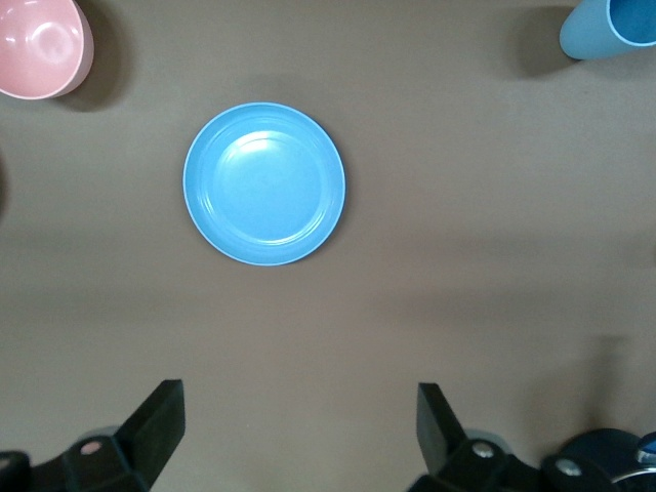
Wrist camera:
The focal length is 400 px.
1. how far is the blue plate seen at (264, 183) off the gripper centerline, left or right?
6.9 cm to the left
2. how far ahead along the gripper direction is the blue plate
about 35.3 cm
3. In the gripper's camera frame: up or down to point at the blue plate?
up
